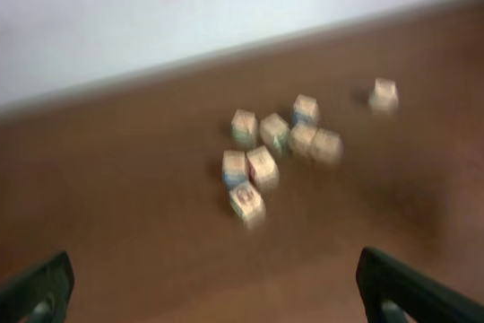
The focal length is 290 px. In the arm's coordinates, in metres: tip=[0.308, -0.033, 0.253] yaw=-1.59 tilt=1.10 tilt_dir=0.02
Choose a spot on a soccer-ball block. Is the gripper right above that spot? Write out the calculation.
Soccer-ball block: pixel (235, 165)
Where the gripper would land: below the image
Offset right in the image ≈ 0.009 m
Offset up in the image ≈ 0.207 m
Image right, in the arm's axes = (cos(yaw), sin(yaw)) = (cos(-1.59), sin(-1.59)) = (-0.019, -1.000)
Image up, in the arm's axes = (-sin(yaw), cos(yaw)) = (1.000, -0.019)
Move = offset right · image right + offset up · image up = 0.009 · (-0.019, -1.000) + 0.207 · (1.000, -0.019) = (0.207, -0.013) m
Goal = tip + move = (0.308, -0.033) + (0.207, -0.013) = (0.515, -0.046) m
Length of the move = √(0.207² + (-0.013)²) = 0.207 m
Lined up (within 0.02 m)? 0.207 ≥ 0.02, so no
